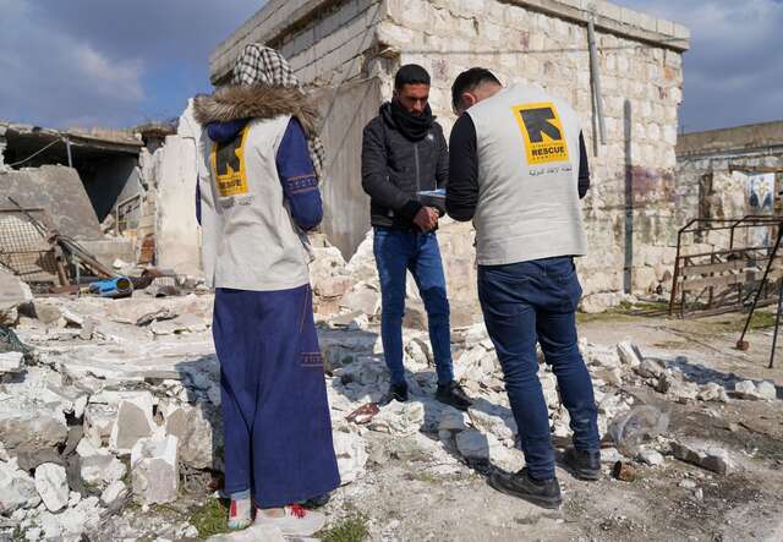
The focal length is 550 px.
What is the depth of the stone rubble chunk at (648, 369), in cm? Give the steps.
Edges: (634, 369), (666, 369)
Actual size ≈ 22.1 cm
Size in the image = 666 - 634 = 32 px
Distance = focal length × actual size / size in the image = 550 × 22.1 / 32 = 379.8 cm
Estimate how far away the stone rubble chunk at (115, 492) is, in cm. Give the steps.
Edges: (101, 503), (126, 483)
Actual size ≈ 13.5 cm
Size in the image = √((126 - 101)² + (503 - 483)²) = 32 px
Distance = focal length × actual size / size in the image = 550 × 13.5 / 32 = 232.0 cm
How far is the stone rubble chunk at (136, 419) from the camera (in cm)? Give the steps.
Edges: (144, 391), (127, 453)
Actual size ≈ 31.4 cm
Size in the image = √((144 - 127)² + (453 - 391)²) = 64 px
Distance = focal length × actual size / size in the image = 550 × 31.4 / 64 = 269.8 cm
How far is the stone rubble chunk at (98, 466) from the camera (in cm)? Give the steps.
Edges: (76, 450), (124, 475)
Actual size ≈ 24.9 cm
Size in the image = √((124 - 76)² + (475 - 450)²) = 54 px
Distance = focal length × actual size / size in the image = 550 × 24.9 / 54 = 253.6 cm
